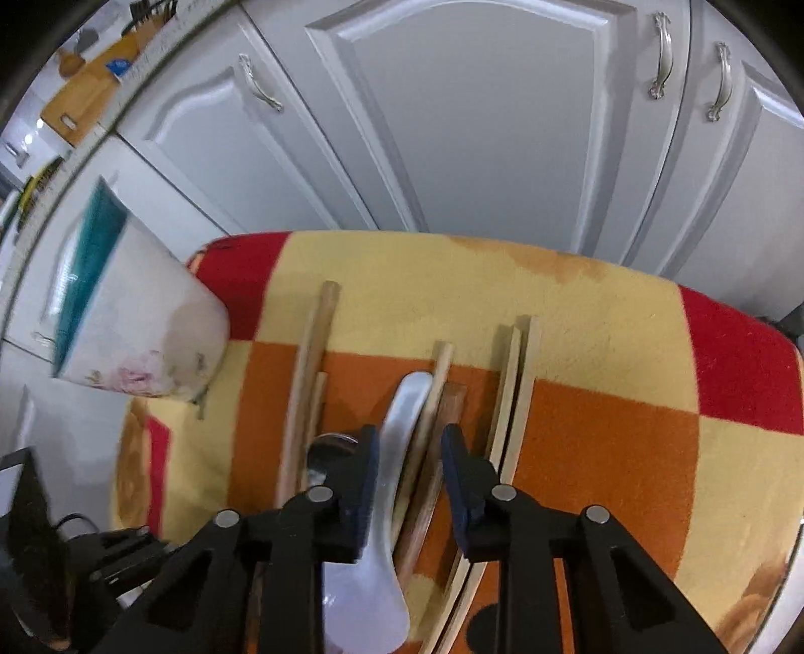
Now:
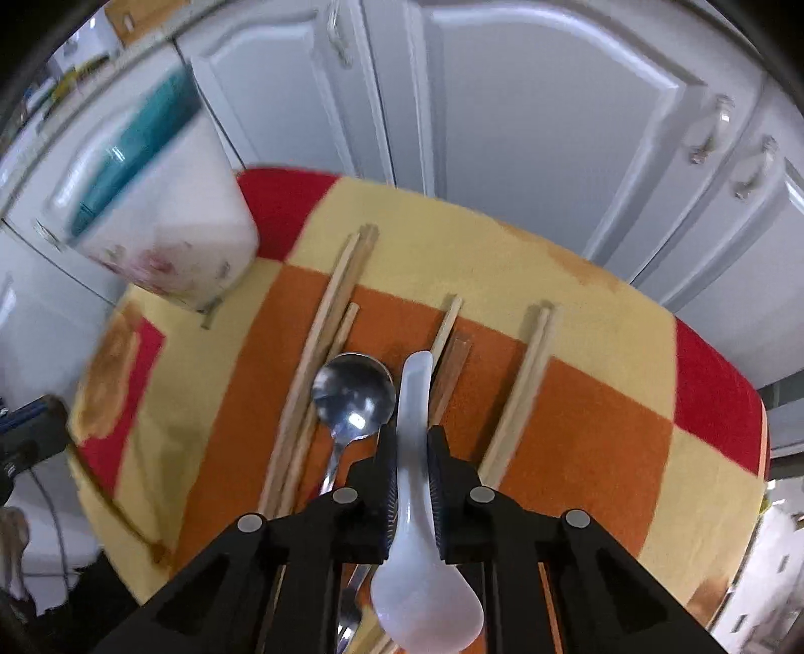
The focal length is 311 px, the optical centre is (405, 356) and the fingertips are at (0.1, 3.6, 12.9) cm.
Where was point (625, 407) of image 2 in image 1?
[637, 410]
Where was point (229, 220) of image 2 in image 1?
[189, 316]
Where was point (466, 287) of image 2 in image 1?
[431, 324]
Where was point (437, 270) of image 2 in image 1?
[402, 314]
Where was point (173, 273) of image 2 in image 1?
[153, 380]
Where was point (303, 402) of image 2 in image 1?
[295, 480]
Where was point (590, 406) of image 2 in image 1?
[594, 422]
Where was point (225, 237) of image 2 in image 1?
[189, 333]
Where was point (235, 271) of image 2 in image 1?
[213, 359]
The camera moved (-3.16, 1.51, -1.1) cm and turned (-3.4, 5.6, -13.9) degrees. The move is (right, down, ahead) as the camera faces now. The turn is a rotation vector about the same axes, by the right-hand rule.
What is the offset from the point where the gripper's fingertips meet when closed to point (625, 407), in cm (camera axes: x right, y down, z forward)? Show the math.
Match in image 1: (637, 410)
Lens distortion: too large to triangulate
Depth by eye: about 13.6 cm
Right of the camera: about 11.9 cm
Down from the camera: about 2.7 cm
From the fingertips = (right, down, depth) - fingertips = (11.9, 2.7, 13.6) - (0.1, 3.6, 12.9) = (11.8, -0.9, 0.7) cm
Would the fingertips close on that exact spot? no
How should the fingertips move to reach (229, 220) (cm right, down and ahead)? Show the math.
Match in image 1: (189, 316)
Lens distortion: too large to triangulate
Depth by eye: about 15.8 cm
Right of the camera: about -11.0 cm
Down from the camera: about -8.5 cm
From the fingertips = (right, down, depth) - fingertips = (-11.0, -8.5, 15.8) - (0.1, 3.6, 12.9) = (-11.1, -12.1, 2.9) cm
Would the fingertips close on that exact spot? no
